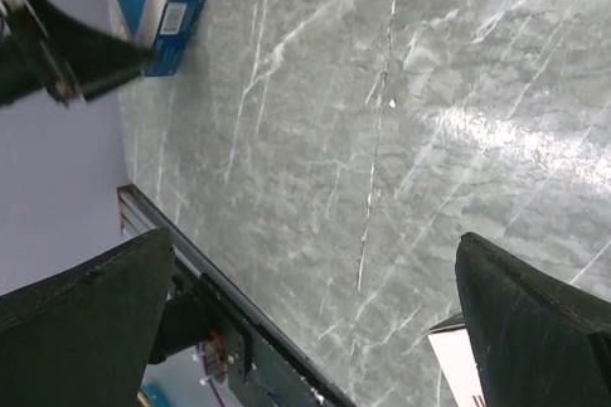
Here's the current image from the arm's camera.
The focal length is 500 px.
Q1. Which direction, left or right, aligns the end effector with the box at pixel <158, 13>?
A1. left

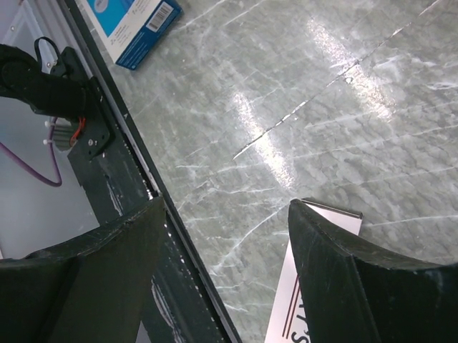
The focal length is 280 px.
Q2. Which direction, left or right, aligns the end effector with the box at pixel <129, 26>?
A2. left

